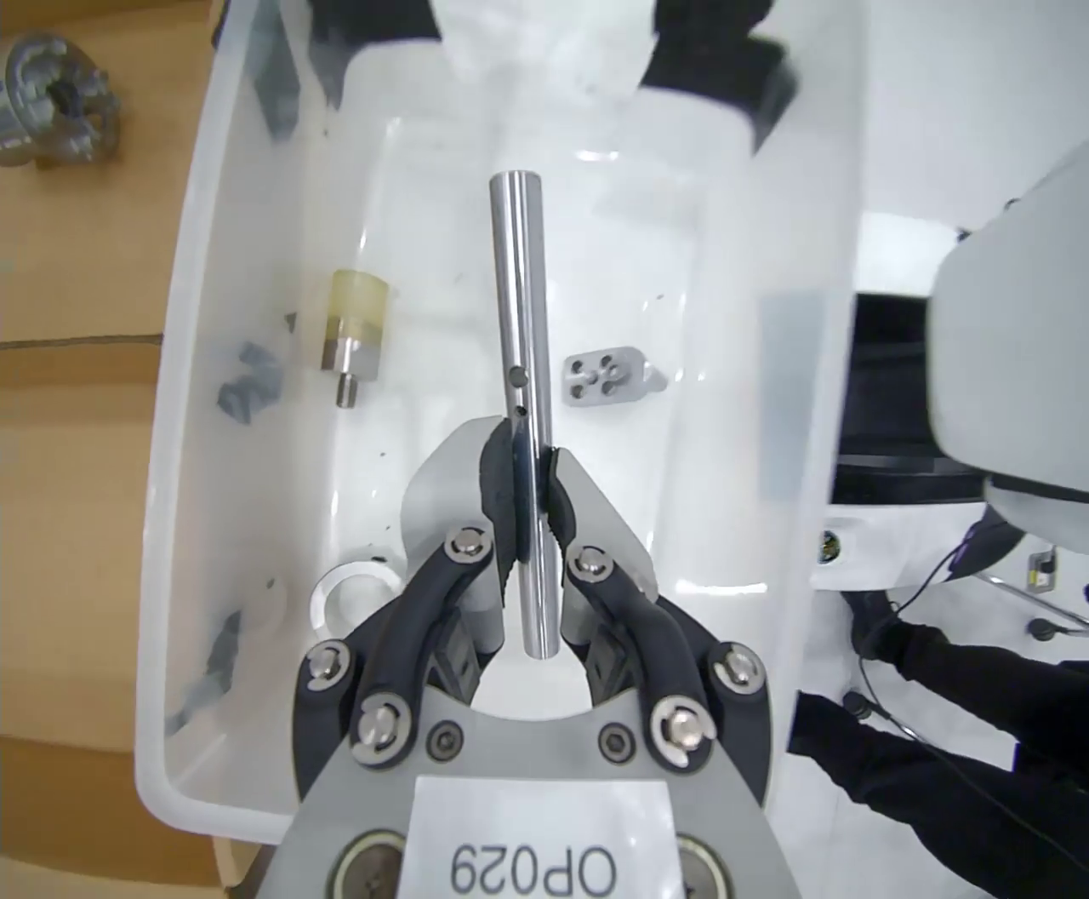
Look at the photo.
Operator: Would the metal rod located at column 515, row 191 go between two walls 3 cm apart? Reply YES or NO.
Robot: YES
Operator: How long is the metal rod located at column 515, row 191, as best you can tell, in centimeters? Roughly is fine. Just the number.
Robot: 15
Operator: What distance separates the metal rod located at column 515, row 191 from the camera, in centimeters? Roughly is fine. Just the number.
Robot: 11
